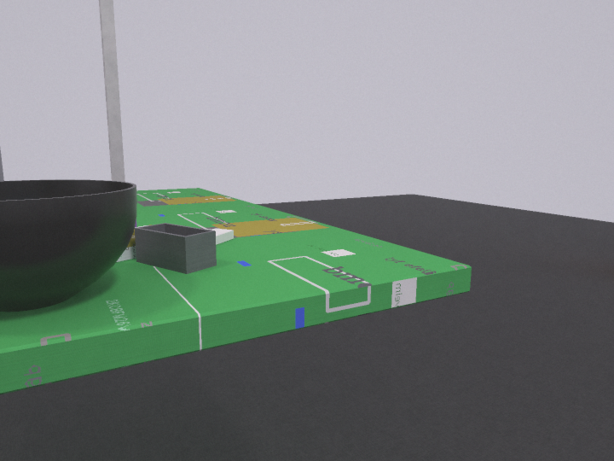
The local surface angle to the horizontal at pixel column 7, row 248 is 76 degrees.
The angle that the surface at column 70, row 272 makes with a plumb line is 37 degrees.
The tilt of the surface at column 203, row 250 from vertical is 0 degrees.
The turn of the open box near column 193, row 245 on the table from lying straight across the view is 35 degrees.
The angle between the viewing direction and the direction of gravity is 79 degrees.
